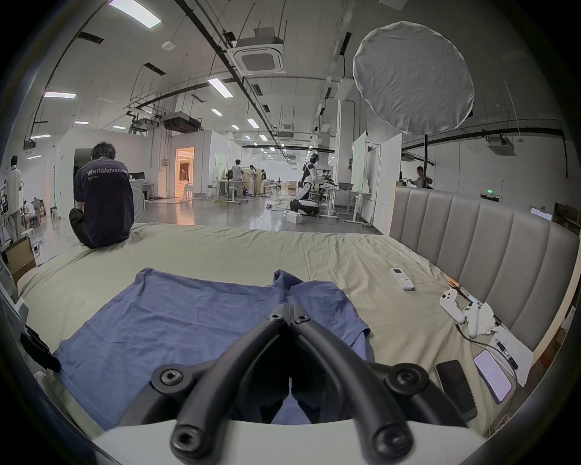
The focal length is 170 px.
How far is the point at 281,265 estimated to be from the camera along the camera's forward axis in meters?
0.62

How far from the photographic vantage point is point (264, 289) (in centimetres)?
44.8

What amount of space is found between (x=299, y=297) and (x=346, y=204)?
17.552 feet

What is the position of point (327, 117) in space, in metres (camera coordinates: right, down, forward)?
(1.534, -4.860, 6.082)

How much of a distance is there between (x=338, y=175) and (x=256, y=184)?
10.750 ft

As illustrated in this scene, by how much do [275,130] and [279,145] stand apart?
885 millimetres

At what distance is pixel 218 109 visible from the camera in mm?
5909

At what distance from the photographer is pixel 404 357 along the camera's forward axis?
0.23 metres

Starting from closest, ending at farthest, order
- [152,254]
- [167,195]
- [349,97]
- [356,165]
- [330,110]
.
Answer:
1. [152,254]
2. [356,165]
3. [349,97]
4. [330,110]
5. [167,195]

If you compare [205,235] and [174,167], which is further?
[174,167]

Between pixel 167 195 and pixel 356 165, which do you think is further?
pixel 167 195

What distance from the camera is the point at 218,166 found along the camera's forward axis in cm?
677.8

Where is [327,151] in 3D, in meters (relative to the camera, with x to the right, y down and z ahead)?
(1.545, -3.404, 6.612)

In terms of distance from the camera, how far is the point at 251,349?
64 mm

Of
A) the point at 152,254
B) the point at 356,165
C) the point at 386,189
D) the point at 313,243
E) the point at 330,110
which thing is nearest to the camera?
the point at 152,254

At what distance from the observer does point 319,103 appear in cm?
576.0

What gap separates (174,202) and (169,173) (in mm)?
2351

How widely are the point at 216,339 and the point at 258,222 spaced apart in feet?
10.46

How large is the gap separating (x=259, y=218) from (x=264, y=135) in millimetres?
5284

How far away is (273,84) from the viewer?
5095 mm

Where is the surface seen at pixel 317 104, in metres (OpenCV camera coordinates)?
(1.128, -5.401, 5.885)

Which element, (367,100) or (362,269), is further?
(367,100)

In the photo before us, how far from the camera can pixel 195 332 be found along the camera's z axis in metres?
0.28
